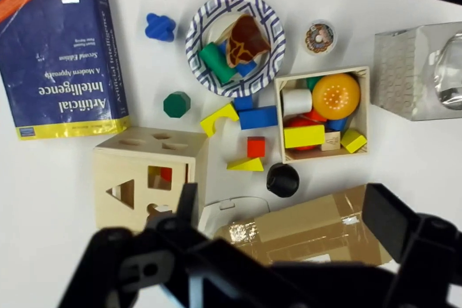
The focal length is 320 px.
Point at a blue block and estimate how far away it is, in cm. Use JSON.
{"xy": [260, 117], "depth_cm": 51.3}
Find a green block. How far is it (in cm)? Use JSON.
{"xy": [177, 100], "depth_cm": 50.8}
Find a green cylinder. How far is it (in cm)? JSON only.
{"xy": [212, 56], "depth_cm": 49.0}
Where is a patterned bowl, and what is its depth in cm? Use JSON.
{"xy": [218, 13], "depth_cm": 49.2}
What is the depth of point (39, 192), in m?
0.617
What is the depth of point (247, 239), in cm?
55.1
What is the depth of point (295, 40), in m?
0.503
